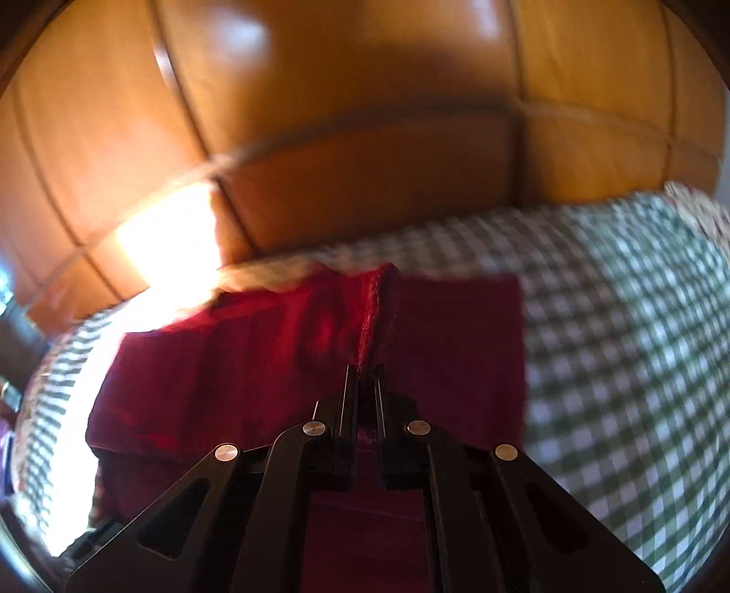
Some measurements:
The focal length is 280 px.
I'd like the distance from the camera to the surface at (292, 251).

0.402 metres

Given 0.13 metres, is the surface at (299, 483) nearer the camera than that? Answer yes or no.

Yes

